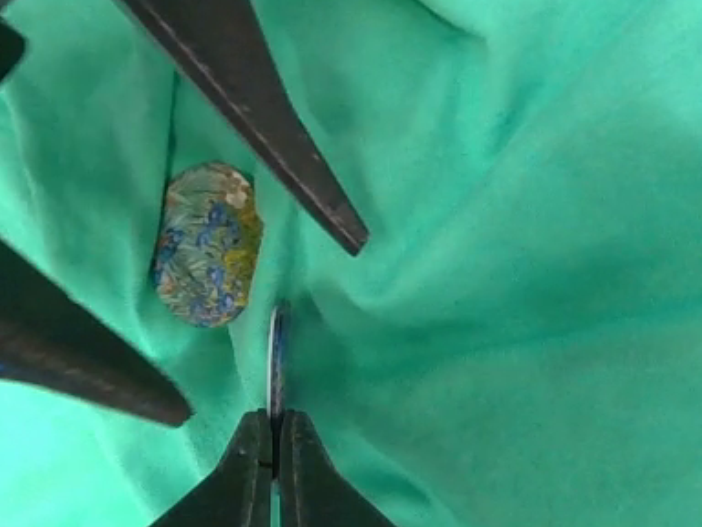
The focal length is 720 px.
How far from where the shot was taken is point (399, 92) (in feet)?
0.592

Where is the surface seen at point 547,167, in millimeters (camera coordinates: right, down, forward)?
(40, -19, 154)

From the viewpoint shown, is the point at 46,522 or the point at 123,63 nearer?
the point at 123,63

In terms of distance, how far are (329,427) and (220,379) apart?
0.104ft

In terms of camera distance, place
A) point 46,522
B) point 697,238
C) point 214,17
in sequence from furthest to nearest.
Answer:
point 46,522 > point 697,238 > point 214,17

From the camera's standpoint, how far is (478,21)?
0.563 ft

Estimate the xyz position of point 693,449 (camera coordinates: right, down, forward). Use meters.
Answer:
(0.075, 0.041, 0.161)

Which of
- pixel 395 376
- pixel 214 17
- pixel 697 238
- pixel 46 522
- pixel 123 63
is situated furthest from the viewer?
pixel 46 522

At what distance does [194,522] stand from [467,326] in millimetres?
95

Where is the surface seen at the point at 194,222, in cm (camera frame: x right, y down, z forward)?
(-4.2, -1.1, 19.1)

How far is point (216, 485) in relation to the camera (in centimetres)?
9.9

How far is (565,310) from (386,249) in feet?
0.140

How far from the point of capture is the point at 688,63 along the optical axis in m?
0.147

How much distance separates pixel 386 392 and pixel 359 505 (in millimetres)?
83

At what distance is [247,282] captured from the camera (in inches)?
7.20

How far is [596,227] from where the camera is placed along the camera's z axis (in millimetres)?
153

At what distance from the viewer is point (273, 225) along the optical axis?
0.180 m

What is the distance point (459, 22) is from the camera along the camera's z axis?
0.174 m

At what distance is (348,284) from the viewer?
0.174m

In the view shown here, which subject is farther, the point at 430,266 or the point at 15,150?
the point at 15,150

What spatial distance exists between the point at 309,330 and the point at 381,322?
1.9 centimetres

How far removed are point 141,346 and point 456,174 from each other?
97 mm

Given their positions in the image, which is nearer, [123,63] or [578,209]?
[578,209]
